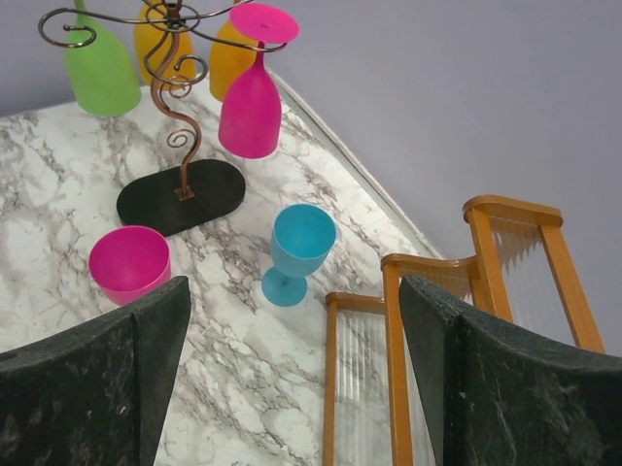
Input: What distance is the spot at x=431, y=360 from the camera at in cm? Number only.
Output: 11.4
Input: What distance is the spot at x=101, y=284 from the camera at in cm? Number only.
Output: 40.2
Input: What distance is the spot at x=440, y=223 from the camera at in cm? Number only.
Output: 71.5
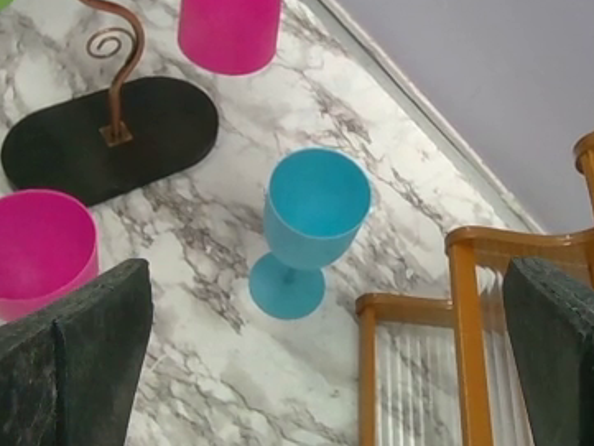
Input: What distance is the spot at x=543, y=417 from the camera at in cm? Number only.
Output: 12.0
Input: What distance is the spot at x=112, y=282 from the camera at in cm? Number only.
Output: 13.1
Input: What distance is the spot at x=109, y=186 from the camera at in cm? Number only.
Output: 65.1
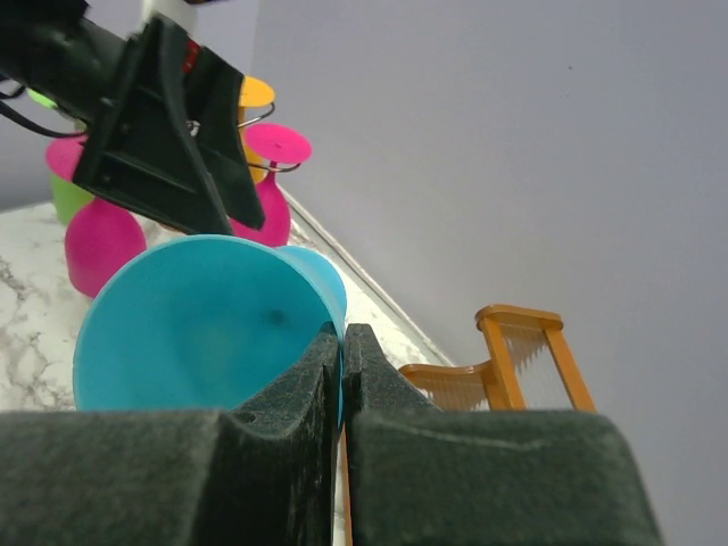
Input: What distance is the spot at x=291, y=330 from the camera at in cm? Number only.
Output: 18.3
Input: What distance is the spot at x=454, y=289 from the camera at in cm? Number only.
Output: 77.5
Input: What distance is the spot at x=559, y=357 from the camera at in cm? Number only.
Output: 48.7
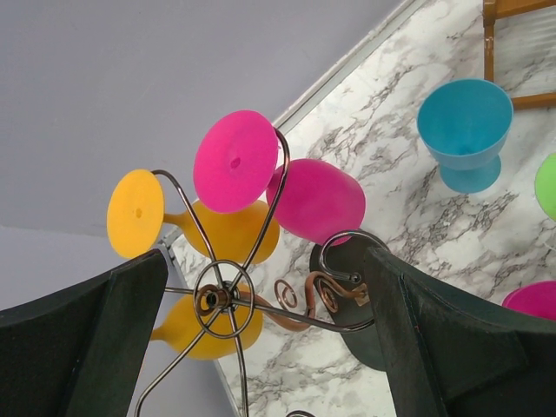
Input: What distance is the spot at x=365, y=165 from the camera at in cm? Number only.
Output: 55.1
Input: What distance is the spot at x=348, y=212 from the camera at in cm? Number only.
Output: 33.1
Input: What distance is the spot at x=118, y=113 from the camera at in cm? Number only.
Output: 49.8
